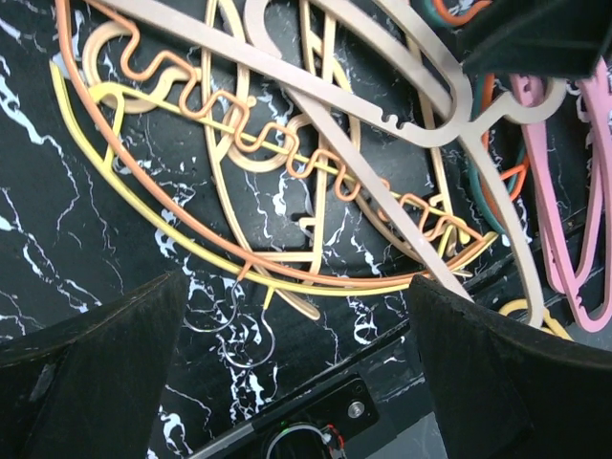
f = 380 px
(1) Tell me which of the spot at pixel x=313, y=443 and the spot at pixel x=585, y=326 sits nearer to the lens. Answer in JSON.
Solution: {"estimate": "spot at pixel x=313, y=443"}
(2) Distance between the spot at pixel x=322, y=76 and the spot at pixel x=585, y=326 please
[centimetres] Answer in JSON.
Solution: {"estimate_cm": 46.0}
(3) Guess how far the spot at pixel x=573, y=209 is from the lens. [centimetres] Answer in JSON.
Solution: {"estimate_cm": 45.3}
(4) Where along the depth axis is the spot at pixel x=322, y=76, counting from the camera, in centimetres? Answer in JSON.
Solution: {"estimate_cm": 32.3}
(5) Any idea how far the spot at pixel x=313, y=443 is from the spot at pixel x=228, y=149, in centimetres? Answer in JSON.
Solution: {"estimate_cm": 29.2}
